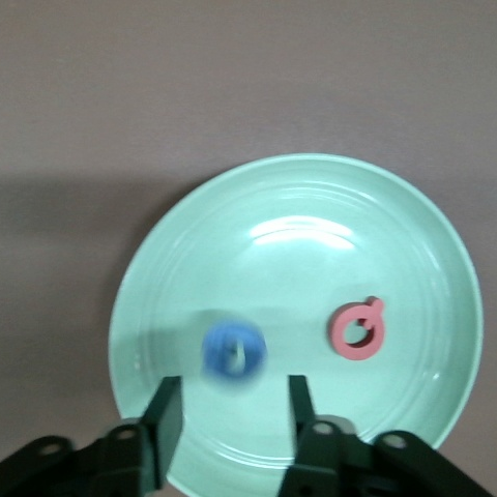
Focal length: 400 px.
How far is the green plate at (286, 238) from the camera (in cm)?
20.9
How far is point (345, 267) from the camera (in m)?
0.226
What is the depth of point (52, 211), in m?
0.202
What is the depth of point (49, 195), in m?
0.201
